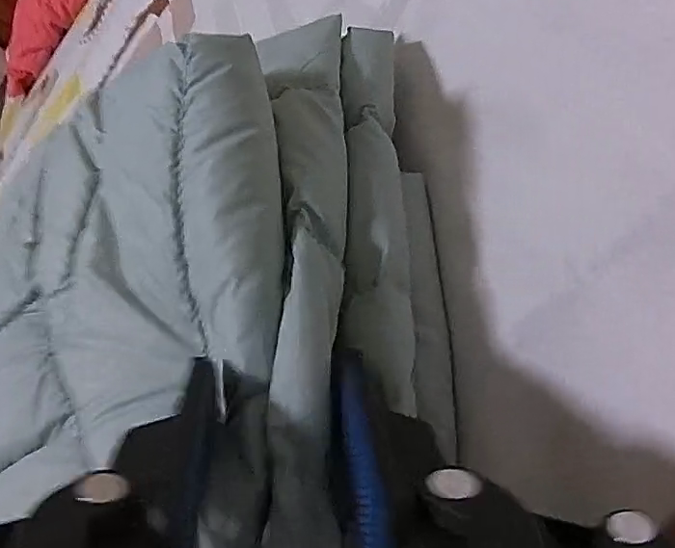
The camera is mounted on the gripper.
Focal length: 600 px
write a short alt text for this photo black gripper fingers at the folded edge of a puffy grey-green quilted item on a pale surface.
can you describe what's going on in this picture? a puffy, quilted grey-green item lies folded on a pale surface, with the black fingers of a gripper reaching in at its folded edge. there's a patterned fabric and something red in the top left corner. a soft shadow falls on the pale surface to the right.
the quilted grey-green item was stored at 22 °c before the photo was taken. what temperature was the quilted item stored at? it was stored at 22 °c.
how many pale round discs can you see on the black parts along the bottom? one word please three
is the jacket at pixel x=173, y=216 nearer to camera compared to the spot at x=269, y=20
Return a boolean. true
